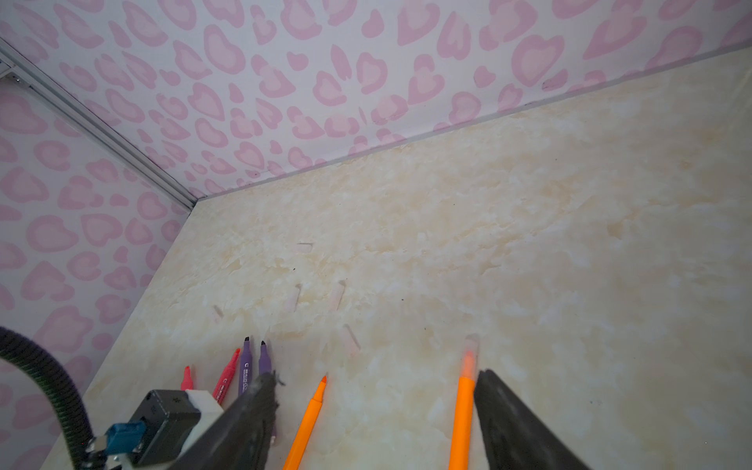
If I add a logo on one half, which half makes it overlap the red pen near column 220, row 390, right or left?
left

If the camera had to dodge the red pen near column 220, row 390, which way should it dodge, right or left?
right

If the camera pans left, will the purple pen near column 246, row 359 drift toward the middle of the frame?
yes

